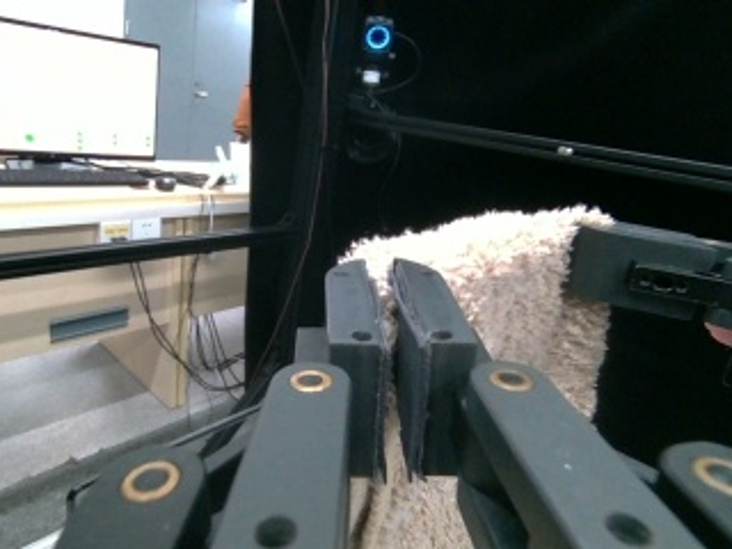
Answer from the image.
**Question:** Estimate how far from the lens pixel (76, 321) is.
A: 1.29 m
B: 2.59 m
**Answer:** A: 1.29 m

**Question:** Please identify which of pixel (357, 62) and pixel (46, 385) is nearest the camera.
A: pixel (46, 385)
B: pixel (357, 62)
**Answer:** B: pixel (357, 62)

**Question:** Which one is less deep in the scene, pixel (10, 321) or pixel (156, 438)?
A: pixel (156, 438)
B: pixel (10, 321)
**Answer:** B: pixel (10, 321)

**Question:** Compute the depth of pixel (287, 261) in camera coordinates.
A: 0.34 m
B: 0.68 m
C: 1.37 m
**Answer:** C: 1.37 m

**Question:** I need to know: is pixel (412, 394) over 0.2 m from the camera?
A: Yes
B: No
**Answer:** B: No

**Question:** How far is pixel (156, 438) to pixel (357, 62)?
A: 0.60 m
B: 0.42 m
C: 0.86 m
D: 1.23 m
**Answer:** D: 1.23 m

**Question:** If you measured straight from pixel (46, 385) to pixel (287, 261) with a ruler, what would you get?
A: 0.47 m
B: 1.01 m
C: 0.10 m
D: 0.22 m
**Answer:** B: 1.01 m

